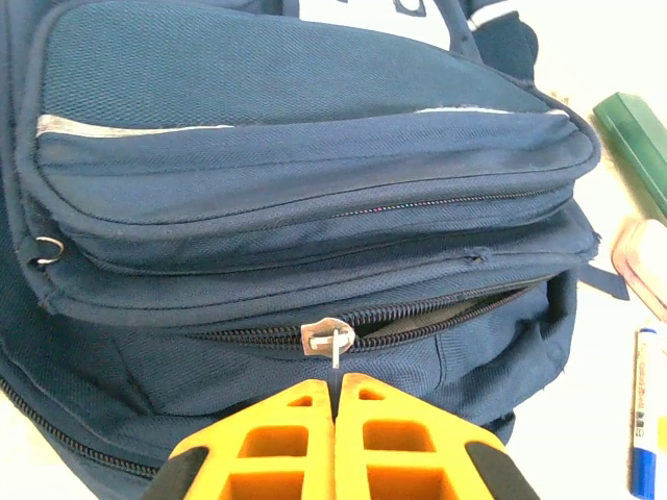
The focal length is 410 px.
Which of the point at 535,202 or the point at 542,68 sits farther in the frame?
the point at 542,68

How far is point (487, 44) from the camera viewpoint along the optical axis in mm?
299

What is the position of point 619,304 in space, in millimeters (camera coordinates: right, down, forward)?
(261, 52, 362)

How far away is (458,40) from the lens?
0.282 metres

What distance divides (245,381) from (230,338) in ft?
0.049

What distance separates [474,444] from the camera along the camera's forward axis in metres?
0.062

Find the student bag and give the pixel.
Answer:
(314, 156)

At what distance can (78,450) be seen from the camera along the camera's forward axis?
0.131m

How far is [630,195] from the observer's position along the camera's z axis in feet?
1.394

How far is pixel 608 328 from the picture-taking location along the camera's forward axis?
1.135ft

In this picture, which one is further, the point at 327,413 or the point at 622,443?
the point at 622,443

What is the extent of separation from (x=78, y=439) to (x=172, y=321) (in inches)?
2.35

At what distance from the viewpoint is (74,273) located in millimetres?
117

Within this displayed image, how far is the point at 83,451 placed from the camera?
0.429ft

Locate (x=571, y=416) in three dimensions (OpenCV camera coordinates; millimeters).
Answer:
(181, 126, 300)

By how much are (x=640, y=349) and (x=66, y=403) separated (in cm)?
42.1

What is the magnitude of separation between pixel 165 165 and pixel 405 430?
0.308 ft

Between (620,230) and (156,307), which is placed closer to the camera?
(156,307)
